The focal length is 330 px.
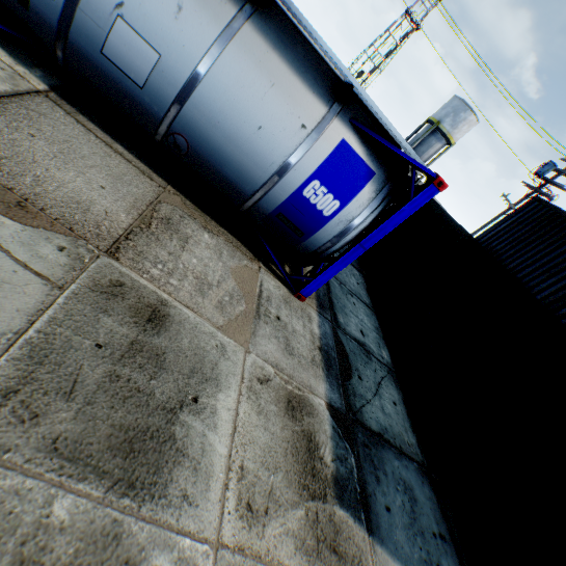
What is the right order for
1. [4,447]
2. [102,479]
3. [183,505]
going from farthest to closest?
[183,505], [102,479], [4,447]

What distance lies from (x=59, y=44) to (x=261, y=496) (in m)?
5.76

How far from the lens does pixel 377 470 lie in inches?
181

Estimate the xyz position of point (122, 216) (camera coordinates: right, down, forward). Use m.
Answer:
(-1.96, -0.81, 3.99)

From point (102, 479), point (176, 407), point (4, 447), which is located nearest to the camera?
point (4, 447)

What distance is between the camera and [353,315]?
769 cm

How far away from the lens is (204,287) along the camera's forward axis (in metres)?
4.31

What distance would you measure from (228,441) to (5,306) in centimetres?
215

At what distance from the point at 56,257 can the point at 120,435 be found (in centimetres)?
170

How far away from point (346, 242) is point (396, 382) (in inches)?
134

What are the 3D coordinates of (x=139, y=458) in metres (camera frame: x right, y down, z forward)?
(-1.06, 1.30, 2.50)

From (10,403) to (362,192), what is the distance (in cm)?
468

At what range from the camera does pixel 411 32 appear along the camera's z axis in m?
69.4

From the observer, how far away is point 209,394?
3328mm

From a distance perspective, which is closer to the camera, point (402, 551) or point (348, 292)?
point (402, 551)

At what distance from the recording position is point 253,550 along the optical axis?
2.72 m

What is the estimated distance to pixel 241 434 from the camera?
10.9 ft

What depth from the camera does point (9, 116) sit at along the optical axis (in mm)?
3634

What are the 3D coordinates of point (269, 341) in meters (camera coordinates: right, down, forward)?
(-0.19, 0.80, 4.63)

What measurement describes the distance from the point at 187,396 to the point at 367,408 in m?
3.37

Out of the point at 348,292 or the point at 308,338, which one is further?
the point at 348,292

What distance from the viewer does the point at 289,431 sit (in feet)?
12.6

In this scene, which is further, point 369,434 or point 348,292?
point 348,292
